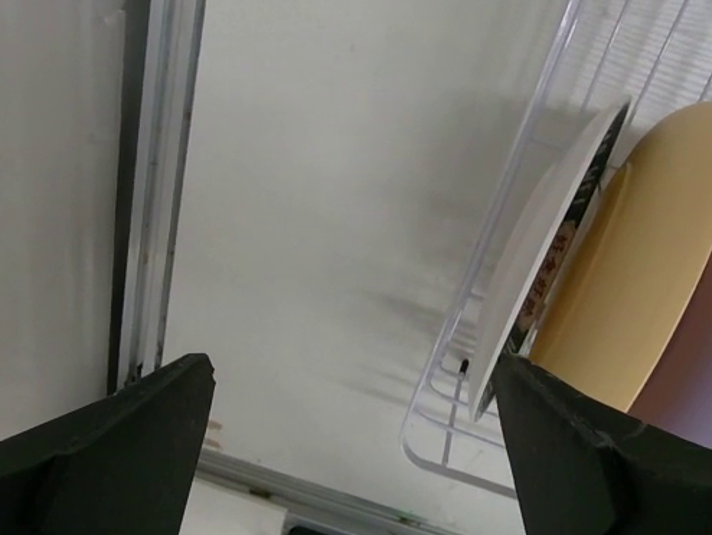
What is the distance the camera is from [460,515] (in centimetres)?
46.3

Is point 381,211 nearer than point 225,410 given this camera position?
Yes

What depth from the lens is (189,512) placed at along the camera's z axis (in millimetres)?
513

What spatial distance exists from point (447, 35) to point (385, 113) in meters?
0.061

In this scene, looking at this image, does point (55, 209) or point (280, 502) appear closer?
point (55, 209)

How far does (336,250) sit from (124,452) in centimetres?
32.4

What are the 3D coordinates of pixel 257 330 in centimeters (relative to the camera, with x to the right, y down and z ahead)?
(-7.8, 5.1, 44.9)

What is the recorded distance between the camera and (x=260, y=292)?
43.9cm

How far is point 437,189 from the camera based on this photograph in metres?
0.391

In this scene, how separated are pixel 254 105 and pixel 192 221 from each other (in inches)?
3.92

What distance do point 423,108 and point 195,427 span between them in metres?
0.294

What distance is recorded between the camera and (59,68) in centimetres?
39.0

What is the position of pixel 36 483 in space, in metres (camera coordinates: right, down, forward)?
(-0.042, 0.028, 0.073)

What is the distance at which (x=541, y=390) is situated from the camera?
0.111 m

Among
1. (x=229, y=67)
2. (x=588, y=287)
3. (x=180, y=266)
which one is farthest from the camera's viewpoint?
(x=180, y=266)

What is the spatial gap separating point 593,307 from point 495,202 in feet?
0.581

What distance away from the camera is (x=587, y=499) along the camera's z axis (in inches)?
3.34

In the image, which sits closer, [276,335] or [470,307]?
[470,307]

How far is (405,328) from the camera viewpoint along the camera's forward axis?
42.4cm

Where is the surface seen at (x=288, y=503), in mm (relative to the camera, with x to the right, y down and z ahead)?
(-60, 212, 493)

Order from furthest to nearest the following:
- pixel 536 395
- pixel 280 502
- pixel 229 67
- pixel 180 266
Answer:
1. pixel 280 502
2. pixel 180 266
3. pixel 229 67
4. pixel 536 395

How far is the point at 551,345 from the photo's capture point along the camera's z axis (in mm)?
237

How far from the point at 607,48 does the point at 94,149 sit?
37.5cm
